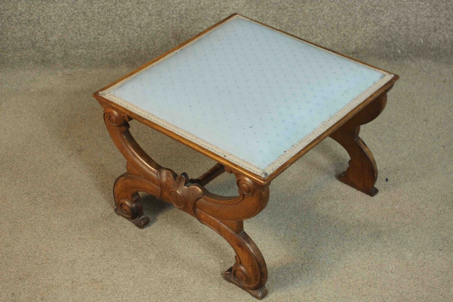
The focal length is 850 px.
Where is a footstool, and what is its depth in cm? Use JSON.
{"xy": [240, 125], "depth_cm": 152.9}
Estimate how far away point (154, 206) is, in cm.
183.5
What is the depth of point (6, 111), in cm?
210.4
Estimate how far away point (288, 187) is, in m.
1.888
